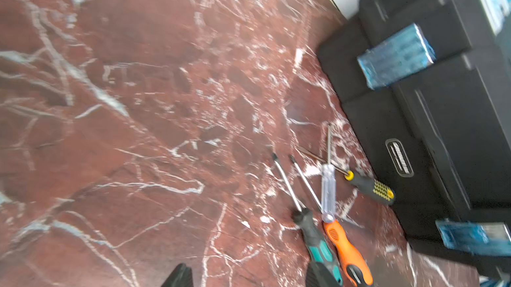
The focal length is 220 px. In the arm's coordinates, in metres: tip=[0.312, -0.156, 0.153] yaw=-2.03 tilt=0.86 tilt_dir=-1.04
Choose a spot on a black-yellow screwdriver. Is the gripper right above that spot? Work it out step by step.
Black-yellow screwdriver: pixel (371, 187)
Spot straight below the gripper: (169, 231)
Gap right in the image ≈ 0.287 m
Gap up in the image ≈ 0.042 m
Image right, in the arm's axes = (cos(yaw), sin(yaw)) = (cos(-2.03), sin(-2.03)) = (-0.443, -0.896)
Image up, in the arm's axes = (-sin(yaw), cos(yaw)) = (0.896, -0.443)
Move = gap right * image right + gap up * image up = 0.287 * (-0.443, -0.896) + 0.042 * (0.896, -0.443) = (-0.090, -0.276) m
Target = tip + move = (0.312, -0.156) + (-0.090, -0.276) = (0.222, -0.432) m
Length of the move = sqrt((-0.090)^2 + (-0.276)^2) = 0.290 m
Lined up (within 0.02 m)? 0.290 >= 0.02, so no
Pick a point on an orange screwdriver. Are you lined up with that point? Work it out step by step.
Orange screwdriver: pixel (353, 264)
Spot straight below the gripper: (169, 231)
Gap right in the image ≈ 0.227 m
Gap up in the image ≈ -0.052 m
Image right, in the arm's axes = (cos(yaw), sin(yaw)) = (cos(-2.03), sin(-2.03)) = (-0.443, -0.896)
Image up, in the arm's axes = (-sin(yaw), cos(yaw)) = (0.896, -0.443)
Move = gap right * image right + gap up * image up = 0.227 * (-0.443, -0.896) + (-0.052) * (0.896, -0.443) = (-0.147, -0.180) m
Target = tip + move = (0.312, -0.156) + (-0.147, -0.180) = (0.165, -0.336) m
Length of the move = sqrt((-0.147)^2 + (-0.180)^2) = 0.232 m
Lined up (within 0.02 m)? 0.232 >= 0.02, so no
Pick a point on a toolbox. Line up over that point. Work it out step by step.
Toolbox: pixel (458, 135)
Spot straight below the gripper: (169, 231)
Gap right in the image ≈ 0.298 m
Gap up in the image ≈ 0.096 m
Image right, in the arm's axes = (cos(yaw), sin(yaw)) = (cos(-2.03), sin(-2.03)) = (-0.443, -0.896)
Image up, in the arm's axes = (-sin(yaw), cos(yaw)) = (0.896, -0.443)
Move = gap right * image right + gap up * image up = 0.298 * (-0.443, -0.896) + 0.096 * (0.896, -0.443) = (-0.046, -0.310) m
Target = tip + move = (0.312, -0.156) + (-0.046, -0.310) = (0.266, -0.466) m
Length of the move = sqrt((-0.046)^2 + (-0.310)^2) = 0.313 m
Already lined up (within 0.02 m)? 0.313 >= 0.02, so no
